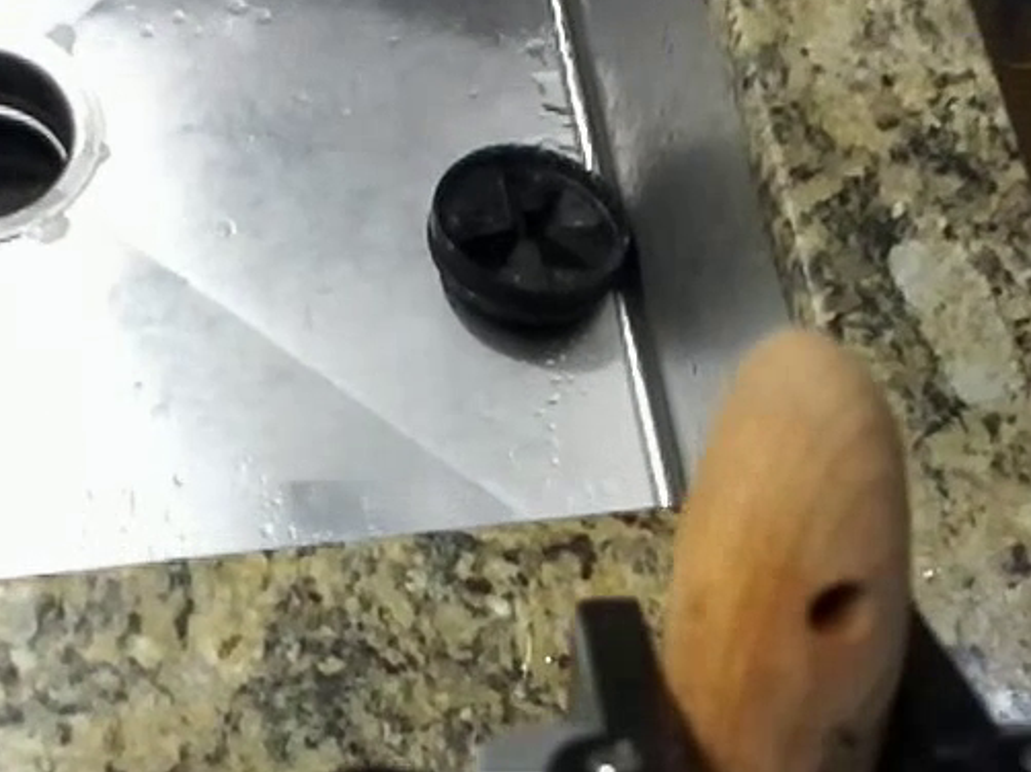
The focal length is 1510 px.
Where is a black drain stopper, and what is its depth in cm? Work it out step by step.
Location: (526, 210)
Edge pixels: (429, 216), (630, 259)
Size in pixels = sqrt((630 - 429)^2 + (259 - 216)^2) = 206 px
Real size: about 8.6 cm
Distance = focal length * real size / size in pixels = 1510 * 8.6 / 206 = 63.0 cm
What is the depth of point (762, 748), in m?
0.145
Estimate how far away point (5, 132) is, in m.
0.662
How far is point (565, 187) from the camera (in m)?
0.641
